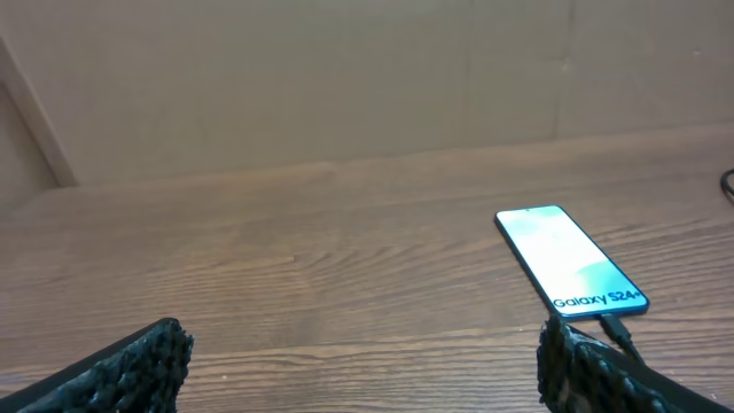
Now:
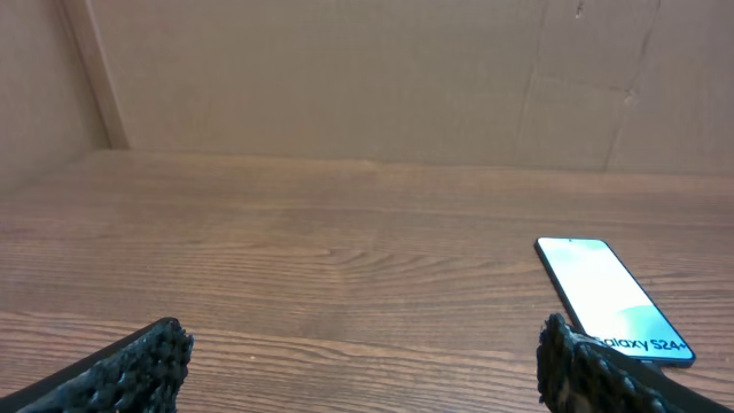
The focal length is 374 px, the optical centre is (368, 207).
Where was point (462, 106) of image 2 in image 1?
[409, 94]
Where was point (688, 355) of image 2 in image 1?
[643, 301]
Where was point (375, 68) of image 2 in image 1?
[317, 68]
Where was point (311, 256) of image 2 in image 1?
[275, 265]
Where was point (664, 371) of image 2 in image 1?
[623, 321]
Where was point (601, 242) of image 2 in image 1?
[556, 207]
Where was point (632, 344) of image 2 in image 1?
[592, 300]
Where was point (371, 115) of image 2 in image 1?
[320, 116]
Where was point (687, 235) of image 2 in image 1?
[634, 189]
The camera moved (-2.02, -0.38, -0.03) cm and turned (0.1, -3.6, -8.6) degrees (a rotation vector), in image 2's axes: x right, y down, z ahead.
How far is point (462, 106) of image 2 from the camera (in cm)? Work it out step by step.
Same point in image 1: (409, 94)
Lens distortion: small
Corrected for the turn = (409, 94) rotated by (-0.1, 3.6, 8.6) degrees = (449, 103)
Disparity in x = 449 - 462 = -13 px
Pixels from centre = 449 - 368 = 81 px
Depth = (focal length × move right - pixels from centre × move ahead) / disparity = (374 × (-2.02) - 81 × (-0.03)) / (-13) = (-755.48 - (-2.43)) / (-13) = -753.05 / (-13) = 57.9 cm
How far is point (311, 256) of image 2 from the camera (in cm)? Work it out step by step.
Same point in image 1: (275, 265)
Lens distortion: small
Corrected for the turn = (275, 265) rotated by (-0.1, 3.6, 8.6) degrees = (292, 252)
Disparity in x = 292 - 311 = -19 px
Pixels from centre = 292 - 368 = -76 px
Depth = (focal length × move right - pixels from centre × move ahead) / disparity = (374 × (-2.02) - (-76) × (-0.03)) / (-19) = (-755.48 - 2.28) / (-19) = -757.76 / (-19) = 39.9 cm
